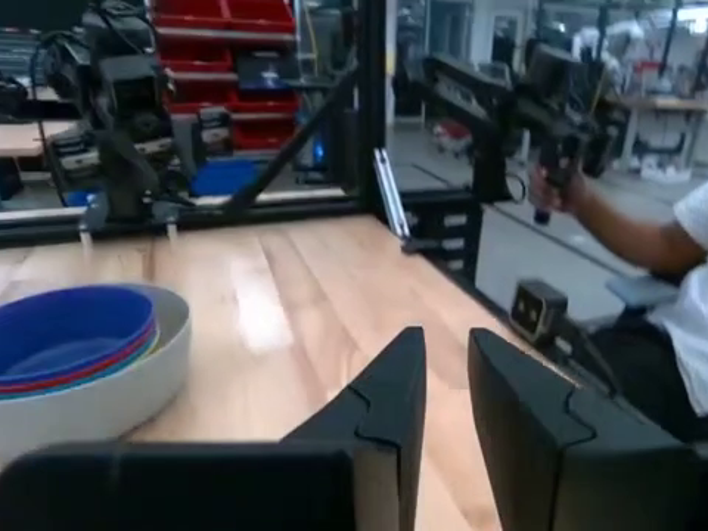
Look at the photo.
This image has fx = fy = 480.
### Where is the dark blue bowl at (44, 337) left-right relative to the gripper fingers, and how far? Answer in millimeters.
Left: 270 mm

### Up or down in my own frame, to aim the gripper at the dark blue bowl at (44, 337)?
Down

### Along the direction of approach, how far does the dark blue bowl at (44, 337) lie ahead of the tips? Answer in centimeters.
About 20.6 cm

